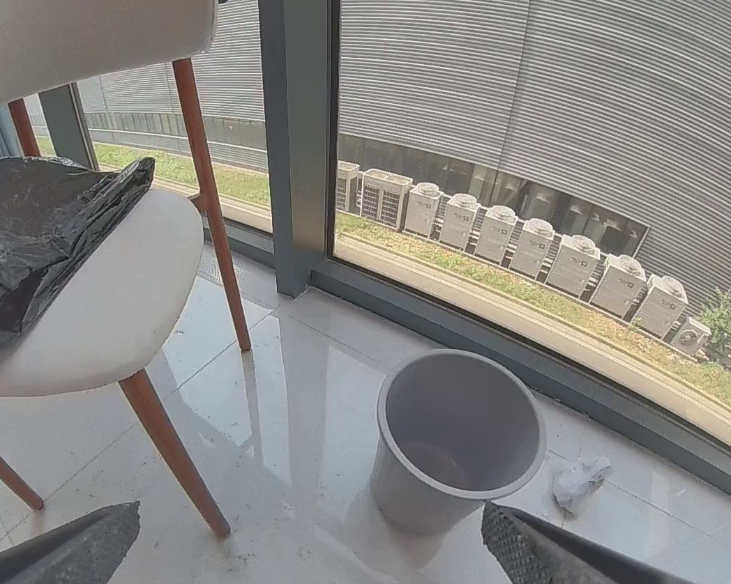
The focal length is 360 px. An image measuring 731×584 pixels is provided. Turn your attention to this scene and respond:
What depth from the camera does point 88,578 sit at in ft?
0.16

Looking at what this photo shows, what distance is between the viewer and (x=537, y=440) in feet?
1.32

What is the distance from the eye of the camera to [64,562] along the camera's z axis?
0.04 metres

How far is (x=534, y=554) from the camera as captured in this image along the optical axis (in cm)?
6.7
